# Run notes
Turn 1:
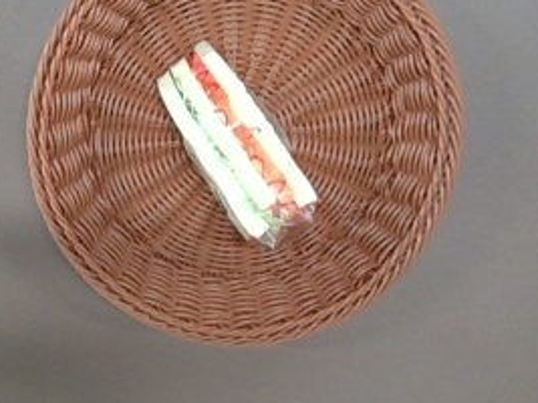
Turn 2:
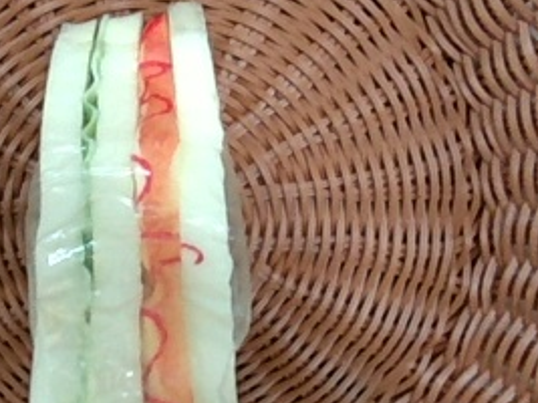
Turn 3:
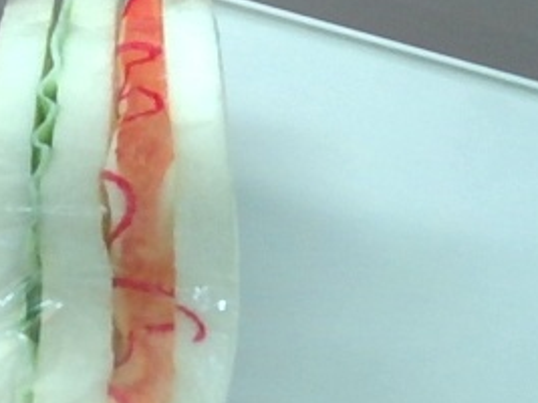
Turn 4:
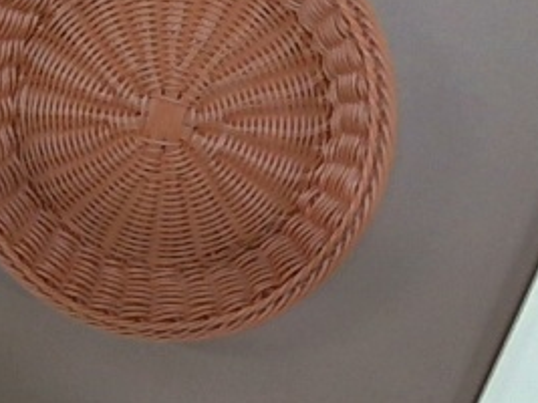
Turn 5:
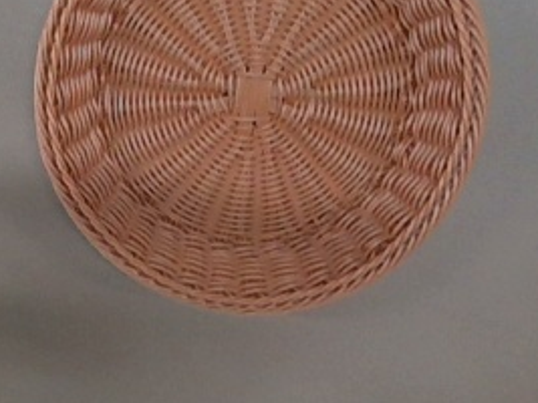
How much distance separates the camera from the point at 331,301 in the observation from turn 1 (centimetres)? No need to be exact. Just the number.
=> 57
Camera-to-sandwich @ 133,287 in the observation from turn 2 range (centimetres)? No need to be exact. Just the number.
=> 19
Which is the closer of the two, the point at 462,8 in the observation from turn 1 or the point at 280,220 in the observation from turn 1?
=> point at 280,220 in the observation from turn 1
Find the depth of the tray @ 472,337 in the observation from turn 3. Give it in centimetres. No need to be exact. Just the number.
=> 44
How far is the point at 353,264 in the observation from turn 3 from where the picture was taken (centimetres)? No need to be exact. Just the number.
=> 42
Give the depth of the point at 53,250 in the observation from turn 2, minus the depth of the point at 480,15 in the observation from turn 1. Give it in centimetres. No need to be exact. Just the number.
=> -40
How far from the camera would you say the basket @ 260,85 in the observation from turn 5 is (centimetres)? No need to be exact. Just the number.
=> 55
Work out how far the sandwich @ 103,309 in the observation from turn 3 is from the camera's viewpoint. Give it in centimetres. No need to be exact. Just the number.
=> 12
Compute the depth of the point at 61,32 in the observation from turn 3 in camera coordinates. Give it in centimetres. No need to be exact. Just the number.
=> 16
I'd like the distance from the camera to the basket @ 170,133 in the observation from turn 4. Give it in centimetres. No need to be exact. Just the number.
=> 54
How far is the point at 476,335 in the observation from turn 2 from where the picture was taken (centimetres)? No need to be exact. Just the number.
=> 28
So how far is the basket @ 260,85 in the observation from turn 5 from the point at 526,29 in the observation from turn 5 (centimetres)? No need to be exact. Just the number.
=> 19
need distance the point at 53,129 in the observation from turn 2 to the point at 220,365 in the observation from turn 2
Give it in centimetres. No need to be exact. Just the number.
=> 8
